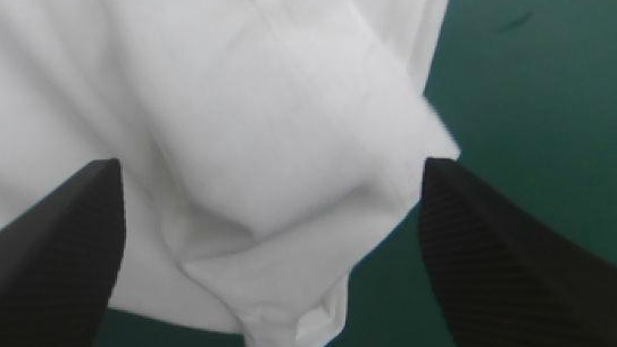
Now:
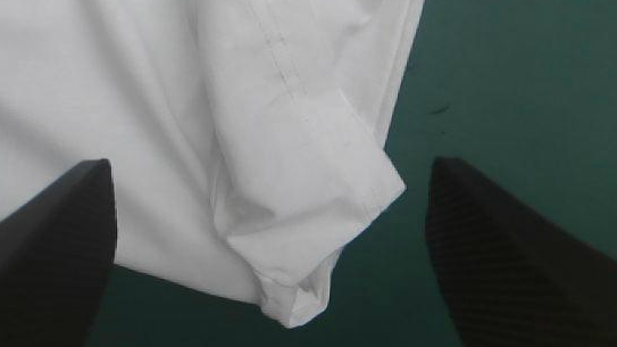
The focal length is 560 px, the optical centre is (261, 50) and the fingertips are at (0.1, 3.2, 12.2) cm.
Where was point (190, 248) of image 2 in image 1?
[134, 269]
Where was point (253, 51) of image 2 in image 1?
out of view
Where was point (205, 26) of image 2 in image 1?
out of view
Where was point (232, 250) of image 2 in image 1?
[194, 280]
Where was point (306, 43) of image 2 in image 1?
out of view
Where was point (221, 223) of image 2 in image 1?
[172, 237]
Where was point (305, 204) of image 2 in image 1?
[302, 207]
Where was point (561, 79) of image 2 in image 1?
out of view
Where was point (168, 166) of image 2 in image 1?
[86, 148]
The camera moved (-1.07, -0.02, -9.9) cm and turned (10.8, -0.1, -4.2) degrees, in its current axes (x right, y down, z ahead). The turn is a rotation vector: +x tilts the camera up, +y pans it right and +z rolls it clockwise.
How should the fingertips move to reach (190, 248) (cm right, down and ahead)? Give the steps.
Match in image 1: (134, 269)
Lens distortion: small
Without the rotation = (134, 269) rotated by (-10.8, 0.1, 4.2) degrees = (101, 390)
Disparity in y = 390 - 248 = 142 px
Pixels from centre = 390 - 50 = 340 px
Depth = (focal length · move down - pixels from centre · move ahead) / disparity = (560 · (-0.02) - 340 · (-9.9)) / 142 = (-11.2 - (-3366)) / 142 = 3354.8 / 142 = 23.6 cm
Right of the camera = (x - centre x) · depth / focal length = (190 - 261) · 23.6 / 560 = -3.0 cm
Down from the camera = (y - centre y) · depth / focal length = (248 - 50) · 23.6 / 560 = 8.3 cm
From the fingertips = (right, down, depth) - fingertips = (-3.0, 8.3, 23.6) - (0.1, 3.2, 12.2) = (-3.1, 5.1, 11.4) cm
Between the fingers? no
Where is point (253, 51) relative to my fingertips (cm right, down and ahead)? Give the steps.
Match in image 1: out of view, so can't triangulate
Depth ≈ 21.1 cm
Right of the camera = (x - centre x) · depth / focal length = (253 - 261) · 21.1 / 560 = -0.3 cm
Down from the camera = (y - centre y) · depth / focal length = (51 - 50) · 21.1 / 560 = 0.0 cm
From the fingertips = (right, down, depth) - fingertips = (-0.3, 0.0, 21.1) - (0.1, 3.2, 12.2) = (-0.4, -3.2, 8.9) cm
Between the fingers? no
